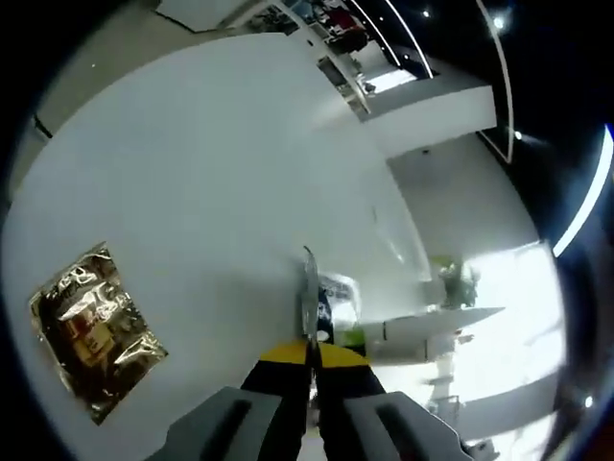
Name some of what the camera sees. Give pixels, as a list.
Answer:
- crinkled gold foil packet [91,331]
- flat sachet [311,303]

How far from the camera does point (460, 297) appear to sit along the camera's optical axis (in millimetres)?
916

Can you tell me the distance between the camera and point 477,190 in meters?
2.15

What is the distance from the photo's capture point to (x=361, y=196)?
383 millimetres

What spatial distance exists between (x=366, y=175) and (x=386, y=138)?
241.3 cm

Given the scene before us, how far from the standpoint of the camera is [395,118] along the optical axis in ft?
6.62

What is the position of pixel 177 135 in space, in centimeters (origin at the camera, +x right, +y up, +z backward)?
(-9.6, 8.0, -9.9)

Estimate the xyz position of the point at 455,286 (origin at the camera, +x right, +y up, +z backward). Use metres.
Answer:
(0.780, -0.198, -0.933)

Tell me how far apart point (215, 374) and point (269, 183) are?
152 mm

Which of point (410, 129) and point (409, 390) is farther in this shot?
point (410, 129)

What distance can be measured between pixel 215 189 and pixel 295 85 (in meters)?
0.32

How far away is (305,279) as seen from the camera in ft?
0.59

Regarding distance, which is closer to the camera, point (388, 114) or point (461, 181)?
point (388, 114)

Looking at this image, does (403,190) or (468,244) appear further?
(403,190)

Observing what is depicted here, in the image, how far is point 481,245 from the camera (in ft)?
6.49

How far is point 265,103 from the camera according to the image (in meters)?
0.20

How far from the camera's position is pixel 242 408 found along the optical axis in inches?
2.08

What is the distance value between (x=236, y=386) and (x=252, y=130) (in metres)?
0.21
